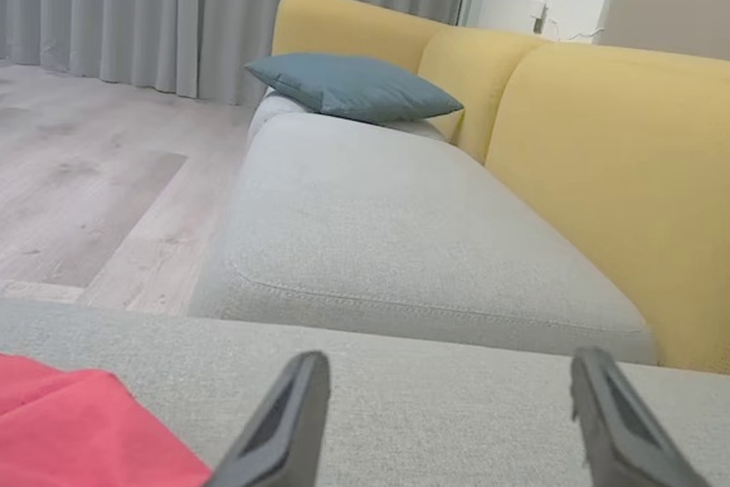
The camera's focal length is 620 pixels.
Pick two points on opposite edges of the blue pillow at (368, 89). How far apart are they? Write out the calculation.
True size ≈ 65.0 cm
Edges: (247, 66), (462, 108)
Apparent size = √((462 - 247)² + (108 - 66)²) = 219 px
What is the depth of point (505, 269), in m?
0.765
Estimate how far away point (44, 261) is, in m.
1.263
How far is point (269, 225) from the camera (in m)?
0.741
